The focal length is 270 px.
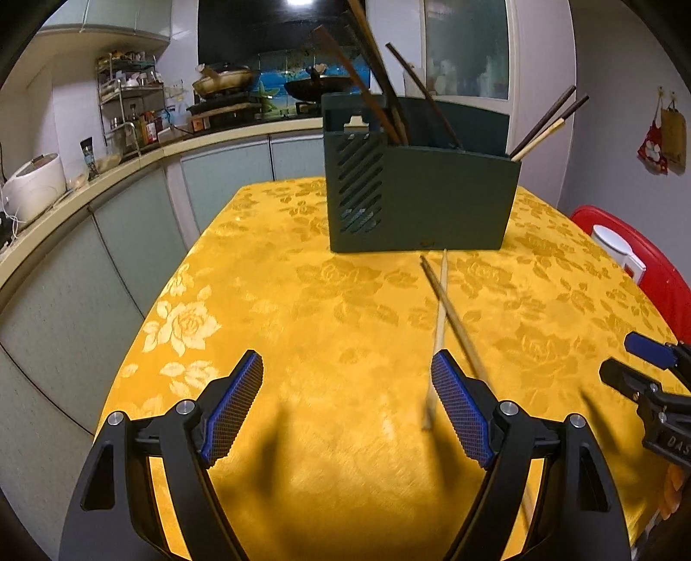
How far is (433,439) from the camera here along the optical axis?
13.0 cm

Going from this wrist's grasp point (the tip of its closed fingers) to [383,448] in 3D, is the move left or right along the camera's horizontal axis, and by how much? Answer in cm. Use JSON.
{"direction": "right", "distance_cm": 2.2}

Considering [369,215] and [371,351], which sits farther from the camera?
[369,215]

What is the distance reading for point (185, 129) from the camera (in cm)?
98.5

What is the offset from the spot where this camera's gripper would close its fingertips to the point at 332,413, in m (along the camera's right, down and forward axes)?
(-0.007, 0.041, 0.017)

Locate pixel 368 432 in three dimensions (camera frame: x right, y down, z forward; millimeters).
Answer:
(14, 84, 137)

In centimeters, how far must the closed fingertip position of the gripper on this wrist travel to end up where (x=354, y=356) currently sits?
5.3

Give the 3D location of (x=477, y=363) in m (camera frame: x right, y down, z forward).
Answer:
(0.092, 0.053, 0.163)

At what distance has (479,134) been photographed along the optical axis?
0.236 m

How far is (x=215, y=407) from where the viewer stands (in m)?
0.075

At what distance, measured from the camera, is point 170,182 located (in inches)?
33.18

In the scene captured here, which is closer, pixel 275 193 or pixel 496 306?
pixel 496 306

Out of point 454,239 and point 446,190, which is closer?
point 446,190

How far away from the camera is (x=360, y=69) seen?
107.1cm

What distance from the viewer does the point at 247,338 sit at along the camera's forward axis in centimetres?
19.4

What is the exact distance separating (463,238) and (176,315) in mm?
309

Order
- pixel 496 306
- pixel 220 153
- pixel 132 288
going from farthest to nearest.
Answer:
pixel 220 153 → pixel 132 288 → pixel 496 306

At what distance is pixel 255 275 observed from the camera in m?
0.258

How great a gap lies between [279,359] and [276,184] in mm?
419

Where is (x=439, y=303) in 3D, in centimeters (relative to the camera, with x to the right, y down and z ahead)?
(8.0, 1.4, 21.5)

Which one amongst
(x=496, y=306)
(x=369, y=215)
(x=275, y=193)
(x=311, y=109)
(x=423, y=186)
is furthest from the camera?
(x=311, y=109)

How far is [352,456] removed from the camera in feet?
0.411

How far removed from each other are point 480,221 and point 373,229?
0.399ft

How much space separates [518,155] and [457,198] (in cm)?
9.0

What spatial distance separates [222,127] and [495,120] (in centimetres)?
103.1

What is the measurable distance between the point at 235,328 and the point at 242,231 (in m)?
0.179

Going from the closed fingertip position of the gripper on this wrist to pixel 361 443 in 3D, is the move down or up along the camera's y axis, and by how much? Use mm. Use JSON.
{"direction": "down", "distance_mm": 54}
